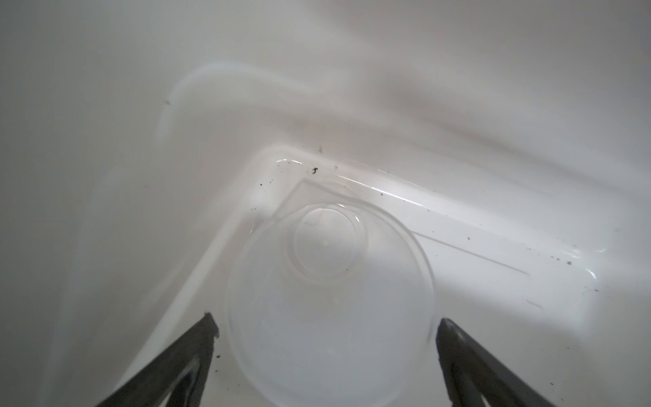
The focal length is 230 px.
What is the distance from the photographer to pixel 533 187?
17.6 cm

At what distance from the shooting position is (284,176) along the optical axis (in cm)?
17.6

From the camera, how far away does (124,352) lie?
18.4 centimetres

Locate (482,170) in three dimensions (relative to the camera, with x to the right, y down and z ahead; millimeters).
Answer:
(122, -23, 176)

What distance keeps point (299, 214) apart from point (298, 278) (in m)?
0.048

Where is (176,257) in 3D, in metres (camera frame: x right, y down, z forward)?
(-0.117, 0.040, 0.180)

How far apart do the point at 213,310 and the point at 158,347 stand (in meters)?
0.053

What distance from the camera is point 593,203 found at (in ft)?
0.580

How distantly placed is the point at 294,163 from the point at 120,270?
15.9cm

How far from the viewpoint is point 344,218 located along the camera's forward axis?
0.582 feet

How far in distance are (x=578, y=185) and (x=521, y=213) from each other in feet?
0.156

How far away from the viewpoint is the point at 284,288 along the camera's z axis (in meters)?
0.180

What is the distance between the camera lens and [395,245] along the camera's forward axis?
178 mm

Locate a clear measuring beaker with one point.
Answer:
[331,282]

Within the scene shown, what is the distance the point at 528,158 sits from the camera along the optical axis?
17.5 cm
